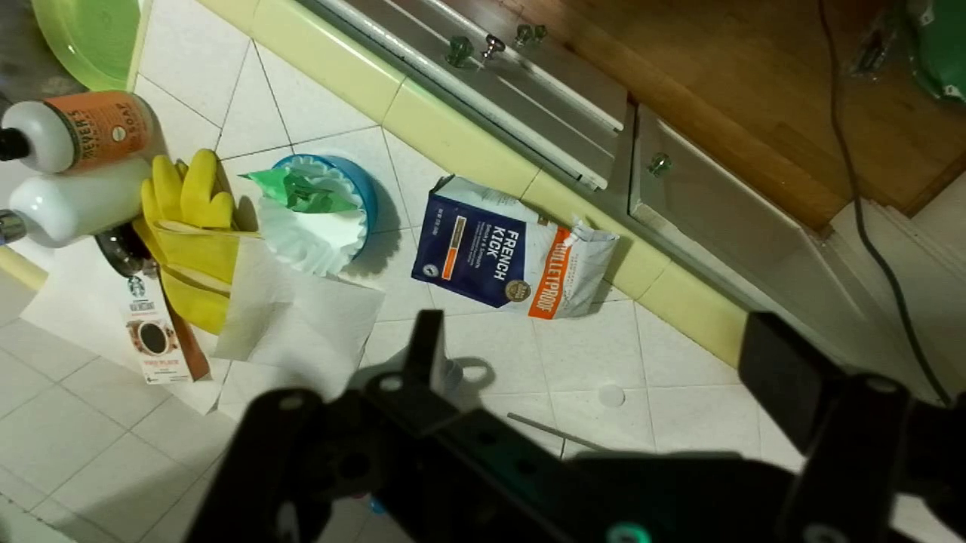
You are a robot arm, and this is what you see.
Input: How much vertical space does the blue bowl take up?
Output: roughly 1.6 inches
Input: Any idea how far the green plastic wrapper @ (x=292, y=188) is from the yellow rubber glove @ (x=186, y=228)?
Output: roughly 7.9 inches
